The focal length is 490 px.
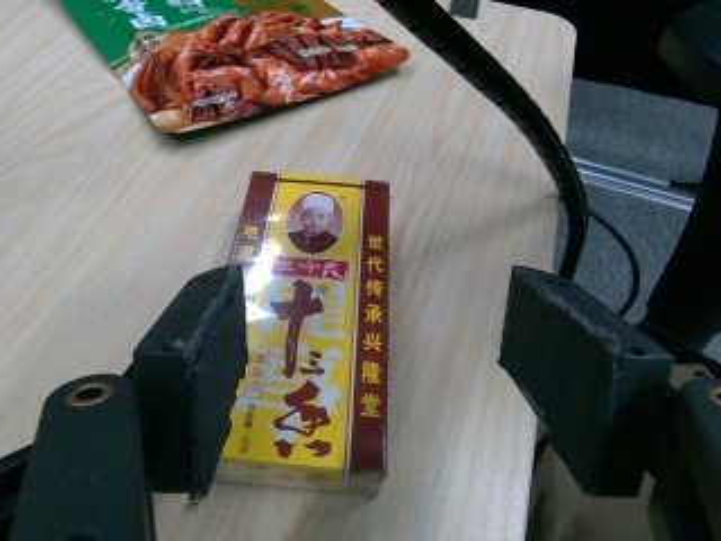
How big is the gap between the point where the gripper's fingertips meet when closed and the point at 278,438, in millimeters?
54

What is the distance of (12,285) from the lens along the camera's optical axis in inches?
7.36

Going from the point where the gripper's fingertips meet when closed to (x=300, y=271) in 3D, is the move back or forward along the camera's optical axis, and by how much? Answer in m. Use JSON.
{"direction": "forward", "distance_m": 0.060}

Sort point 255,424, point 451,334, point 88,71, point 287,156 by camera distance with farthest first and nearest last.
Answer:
point 88,71, point 287,156, point 451,334, point 255,424

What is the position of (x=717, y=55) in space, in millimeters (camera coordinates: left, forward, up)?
(-183, 261, 111)

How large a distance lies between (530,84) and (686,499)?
0.294 metres

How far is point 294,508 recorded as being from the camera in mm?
149

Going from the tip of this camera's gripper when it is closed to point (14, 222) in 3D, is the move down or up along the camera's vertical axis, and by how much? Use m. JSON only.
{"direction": "up", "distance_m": 0.029}

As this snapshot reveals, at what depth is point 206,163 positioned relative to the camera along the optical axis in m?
0.240

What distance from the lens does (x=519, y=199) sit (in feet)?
0.801

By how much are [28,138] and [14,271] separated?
0.293 feet

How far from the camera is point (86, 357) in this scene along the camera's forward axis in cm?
17.2

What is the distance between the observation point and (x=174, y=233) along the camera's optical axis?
0.691 feet

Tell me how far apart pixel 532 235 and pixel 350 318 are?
0.363 ft

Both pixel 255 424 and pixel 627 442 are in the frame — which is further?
pixel 255 424

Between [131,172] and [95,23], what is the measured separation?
14.3 cm

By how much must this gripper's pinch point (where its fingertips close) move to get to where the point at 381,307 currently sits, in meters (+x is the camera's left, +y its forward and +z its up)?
(-0.004, 0.054, -0.005)

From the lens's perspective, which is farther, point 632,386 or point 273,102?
point 273,102

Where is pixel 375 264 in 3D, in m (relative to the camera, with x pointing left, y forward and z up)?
(-0.005, 0.179, 0.002)

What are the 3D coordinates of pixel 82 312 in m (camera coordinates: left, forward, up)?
(0.108, 0.183, -0.016)

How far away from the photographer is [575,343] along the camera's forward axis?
8.0cm

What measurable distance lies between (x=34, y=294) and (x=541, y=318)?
0.188 m

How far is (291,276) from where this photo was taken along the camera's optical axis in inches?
6.76

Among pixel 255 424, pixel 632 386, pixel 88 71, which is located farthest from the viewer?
pixel 88 71

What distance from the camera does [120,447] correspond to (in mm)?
56

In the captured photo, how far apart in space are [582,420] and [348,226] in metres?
0.125
